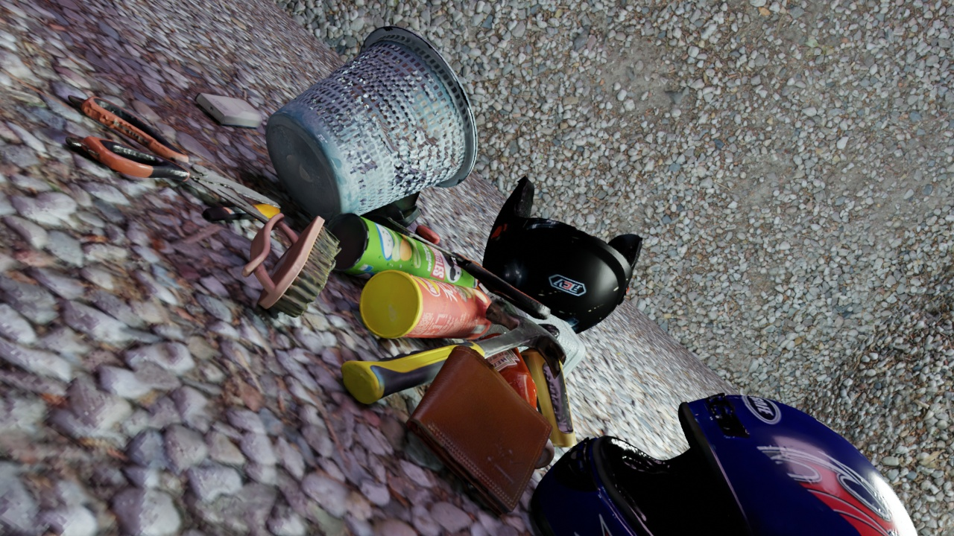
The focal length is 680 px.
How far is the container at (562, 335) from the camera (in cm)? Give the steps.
Edges: (493, 298), (584, 345)
Real span across the line of sight ≈ 14.3 cm
Span in pixels = sqrt((584 - 493)^2 + (345 - 298)^2) = 102 px
Depth = focal length * real span / span in pixels = 680 * 14.3 / 102 = 95.3 cm
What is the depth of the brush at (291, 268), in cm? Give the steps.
Edges: (319, 216), (287, 315)
Real span across the line of sight ≈ 9.4 cm
Span in pixels = sqrt((319 - 287)^2 + (315 - 216)^2) = 104 px
Depth = focal length * real span / span in pixels = 680 * 9.4 / 104 = 61.5 cm
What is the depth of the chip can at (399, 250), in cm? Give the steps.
Edges: (334, 267), (476, 281)
Real span across the line of sight ≈ 18.0 cm
Span in pixels = sqrt((476 - 334)^2 + (281 - 267)^2) = 143 px
Depth = focal length * real span / span in pixels = 680 * 18.0 / 143 = 85.6 cm
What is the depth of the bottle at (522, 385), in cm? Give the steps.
Edges: (492, 334), (550, 463)
Real span across the line of sight ≈ 15.8 cm
Span in pixels = sqrt((550 - 492)^2 + (463 - 334)^2) = 141 px
Depth = focal length * real span / span in pixels = 680 * 15.8 / 141 = 76.2 cm
